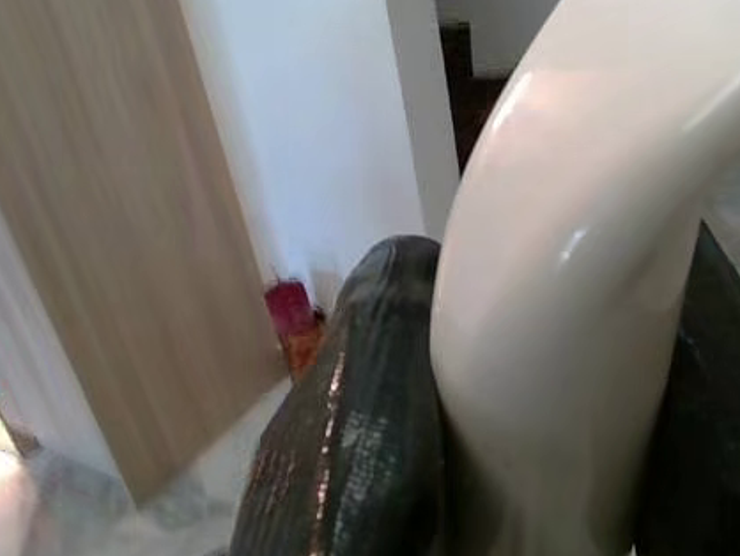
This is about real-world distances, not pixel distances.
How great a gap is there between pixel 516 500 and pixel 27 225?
1.147 meters

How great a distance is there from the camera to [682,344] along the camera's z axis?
0.064m

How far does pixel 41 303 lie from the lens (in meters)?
1.120

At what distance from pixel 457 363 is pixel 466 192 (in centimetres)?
1.5

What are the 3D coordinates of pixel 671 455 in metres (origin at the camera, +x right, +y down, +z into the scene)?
(0.026, 0.015, 0.061)

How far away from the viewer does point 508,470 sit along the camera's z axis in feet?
0.207

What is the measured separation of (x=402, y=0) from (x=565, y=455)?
106.3 cm

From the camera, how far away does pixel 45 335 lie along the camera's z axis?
1168 mm

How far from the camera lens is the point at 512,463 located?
0.062m

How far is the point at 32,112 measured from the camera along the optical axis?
1.058m

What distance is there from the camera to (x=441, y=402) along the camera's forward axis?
6.3cm

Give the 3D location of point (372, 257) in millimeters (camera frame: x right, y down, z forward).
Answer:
(0, -2, 79)

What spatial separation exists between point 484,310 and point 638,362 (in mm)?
14

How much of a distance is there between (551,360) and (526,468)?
0.47 inches

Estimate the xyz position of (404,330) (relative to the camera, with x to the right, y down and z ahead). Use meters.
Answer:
(0.003, 0.005, 0.065)

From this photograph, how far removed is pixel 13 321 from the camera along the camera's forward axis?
1.212 metres

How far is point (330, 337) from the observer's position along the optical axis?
0.069m
